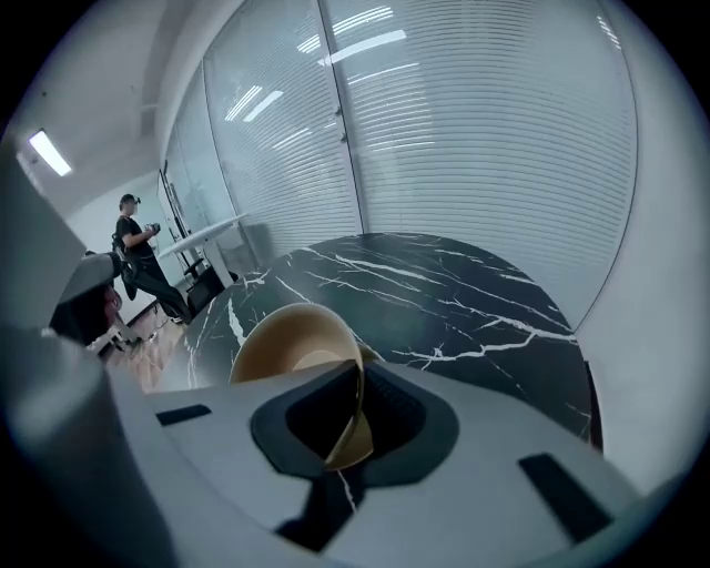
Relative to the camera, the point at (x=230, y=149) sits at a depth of 79.1 cm.
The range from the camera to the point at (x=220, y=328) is 28.9 cm.
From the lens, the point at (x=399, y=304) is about 27.7 cm away.
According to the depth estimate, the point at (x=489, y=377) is 14.4 cm from the camera.
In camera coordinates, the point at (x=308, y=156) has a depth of 62.7 cm.
